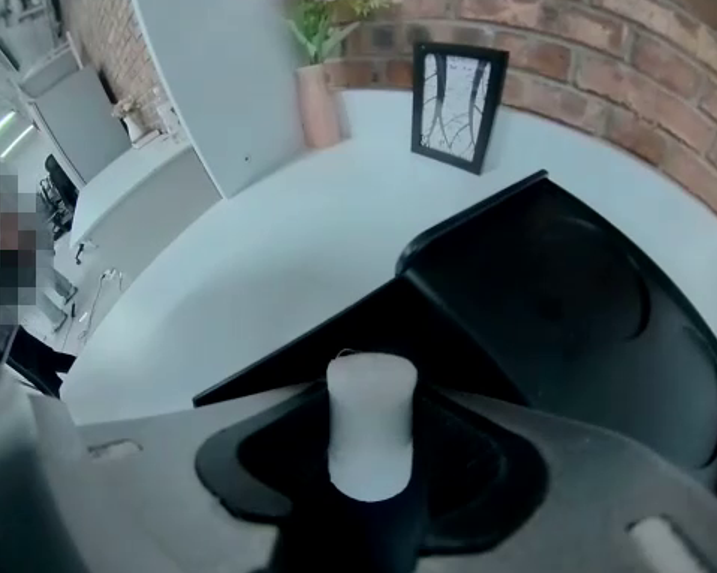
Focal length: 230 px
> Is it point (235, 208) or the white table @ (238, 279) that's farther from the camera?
point (235, 208)
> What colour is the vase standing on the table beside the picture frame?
The vase is pink.
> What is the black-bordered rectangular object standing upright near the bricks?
A picture frame
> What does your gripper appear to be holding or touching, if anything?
Your gripper appears to be holding or touching a white object with rounded ends.
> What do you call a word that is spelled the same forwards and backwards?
A word that reads the same in both directions is called a palindrome.
